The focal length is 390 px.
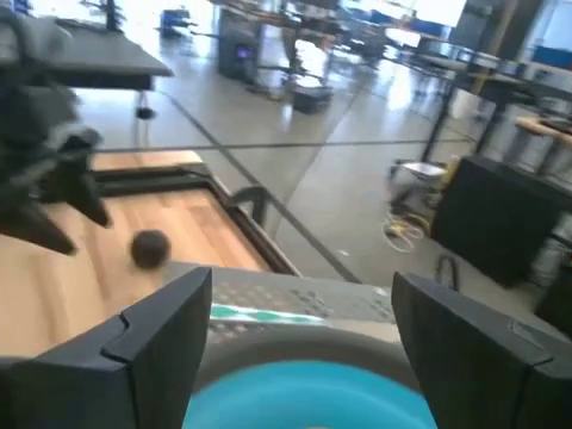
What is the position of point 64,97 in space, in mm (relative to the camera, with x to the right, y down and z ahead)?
(-195, -104, 333)

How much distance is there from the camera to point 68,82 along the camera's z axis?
886mm

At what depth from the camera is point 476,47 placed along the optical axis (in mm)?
2483

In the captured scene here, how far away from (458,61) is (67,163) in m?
2.978

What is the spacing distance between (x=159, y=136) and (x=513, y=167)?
2.598 meters

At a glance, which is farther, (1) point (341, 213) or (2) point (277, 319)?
(1) point (341, 213)

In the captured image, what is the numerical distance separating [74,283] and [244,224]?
293mm

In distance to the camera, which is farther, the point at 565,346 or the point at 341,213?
the point at 341,213

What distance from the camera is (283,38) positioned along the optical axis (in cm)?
501.1

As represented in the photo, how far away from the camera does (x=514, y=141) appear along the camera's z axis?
96.08 inches

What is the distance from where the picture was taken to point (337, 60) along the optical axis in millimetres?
5128

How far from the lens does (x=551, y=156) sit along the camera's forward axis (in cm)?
262.9

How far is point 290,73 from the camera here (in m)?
5.103

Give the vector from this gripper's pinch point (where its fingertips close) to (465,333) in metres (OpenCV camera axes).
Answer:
(0.027, 0.003, -0.036)

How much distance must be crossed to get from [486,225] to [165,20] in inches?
179.82

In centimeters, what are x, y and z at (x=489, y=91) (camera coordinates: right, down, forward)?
(130.0, -78.9, 250.7)

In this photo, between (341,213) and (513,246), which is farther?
(341,213)

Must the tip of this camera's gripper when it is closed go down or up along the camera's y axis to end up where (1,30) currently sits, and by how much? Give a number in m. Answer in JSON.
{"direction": "up", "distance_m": 0.163}

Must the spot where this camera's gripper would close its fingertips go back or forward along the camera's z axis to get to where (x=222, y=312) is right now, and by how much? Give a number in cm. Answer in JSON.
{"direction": "forward", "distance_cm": 19.2}

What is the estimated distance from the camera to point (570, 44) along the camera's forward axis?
11.842 feet

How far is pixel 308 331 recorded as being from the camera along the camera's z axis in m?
0.204

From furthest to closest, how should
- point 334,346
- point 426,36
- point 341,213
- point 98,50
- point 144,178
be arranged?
point 426,36, point 341,213, point 98,50, point 144,178, point 334,346

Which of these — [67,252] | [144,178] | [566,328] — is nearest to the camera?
[67,252]

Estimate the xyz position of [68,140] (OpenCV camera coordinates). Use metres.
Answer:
(-0.216, -0.074, 0.375)

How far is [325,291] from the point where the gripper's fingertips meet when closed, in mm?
258

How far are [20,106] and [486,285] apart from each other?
2423mm

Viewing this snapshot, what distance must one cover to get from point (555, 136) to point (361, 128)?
7.985 ft
